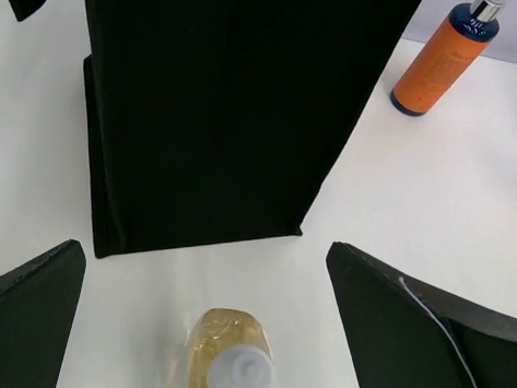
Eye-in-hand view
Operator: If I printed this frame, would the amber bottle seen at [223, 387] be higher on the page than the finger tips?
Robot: No.
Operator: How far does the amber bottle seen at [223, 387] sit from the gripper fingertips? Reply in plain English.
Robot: Straight-line range from the fingertips to the amber bottle seen at [223, 387]: 3 inches.
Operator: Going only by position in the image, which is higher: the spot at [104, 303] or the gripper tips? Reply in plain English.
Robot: The gripper tips are higher in the image.
